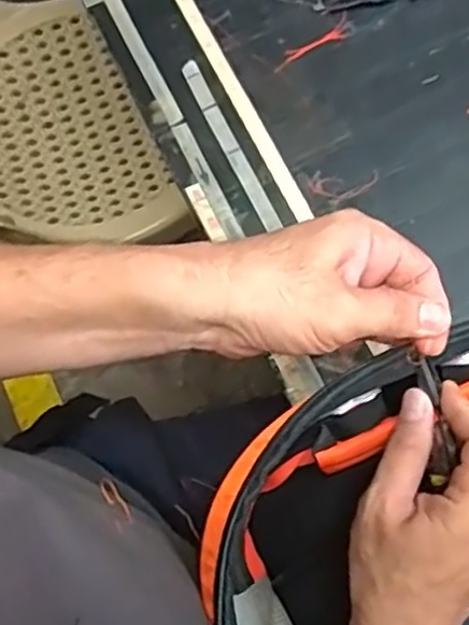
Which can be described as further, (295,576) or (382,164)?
(382,164)

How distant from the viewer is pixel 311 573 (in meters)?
0.45

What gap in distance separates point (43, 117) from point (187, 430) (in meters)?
0.58

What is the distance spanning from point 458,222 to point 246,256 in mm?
248

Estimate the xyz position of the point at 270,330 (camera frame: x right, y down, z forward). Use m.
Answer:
(0.018, 0.009, 0.332)

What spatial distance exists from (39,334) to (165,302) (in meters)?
0.07

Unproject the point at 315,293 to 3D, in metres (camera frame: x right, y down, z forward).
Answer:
(0.038, -0.009, 0.326)

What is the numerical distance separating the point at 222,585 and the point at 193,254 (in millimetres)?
172

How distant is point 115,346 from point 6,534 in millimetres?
117

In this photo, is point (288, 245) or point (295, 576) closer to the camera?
point (288, 245)

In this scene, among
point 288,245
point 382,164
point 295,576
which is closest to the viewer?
point 288,245

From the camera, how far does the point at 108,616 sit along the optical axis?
304mm

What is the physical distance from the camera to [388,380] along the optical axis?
38.5 centimetres

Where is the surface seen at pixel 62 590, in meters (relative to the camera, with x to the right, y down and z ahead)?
(-0.066, 0.110, 0.290)

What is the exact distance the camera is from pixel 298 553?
1.505 ft

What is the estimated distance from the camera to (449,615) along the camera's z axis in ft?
1.13

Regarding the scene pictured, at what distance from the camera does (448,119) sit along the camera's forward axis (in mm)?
542

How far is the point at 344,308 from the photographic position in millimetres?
326

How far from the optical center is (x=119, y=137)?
991 mm

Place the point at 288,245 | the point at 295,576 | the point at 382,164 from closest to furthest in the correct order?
the point at 288,245 < the point at 295,576 < the point at 382,164

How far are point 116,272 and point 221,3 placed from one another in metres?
0.35

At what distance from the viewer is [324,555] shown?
455 mm
